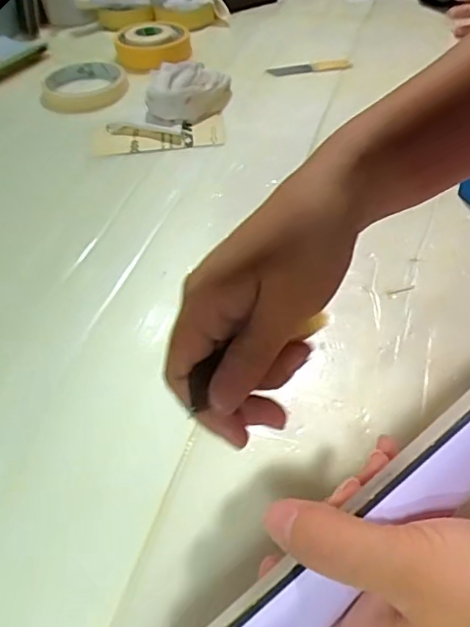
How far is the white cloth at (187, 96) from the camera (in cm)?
58.1
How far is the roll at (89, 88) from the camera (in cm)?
60.9
